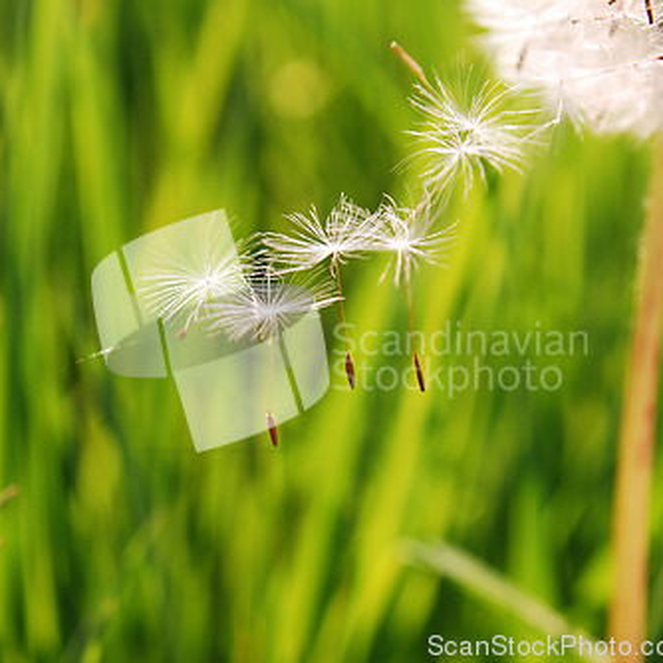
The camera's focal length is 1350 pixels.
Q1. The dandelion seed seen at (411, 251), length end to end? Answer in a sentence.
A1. Measured along its longest side, the dandelion seed seen at (411, 251) is about 0.6 in.

